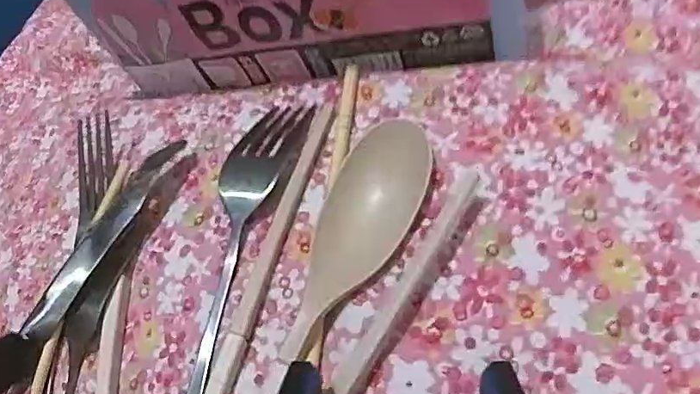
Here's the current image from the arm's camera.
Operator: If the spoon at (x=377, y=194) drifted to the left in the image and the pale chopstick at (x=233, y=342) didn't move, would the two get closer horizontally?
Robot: Yes.
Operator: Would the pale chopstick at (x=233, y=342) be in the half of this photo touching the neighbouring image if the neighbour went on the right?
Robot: No.
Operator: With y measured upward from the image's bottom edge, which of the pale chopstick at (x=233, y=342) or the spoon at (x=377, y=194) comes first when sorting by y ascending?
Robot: The pale chopstick.
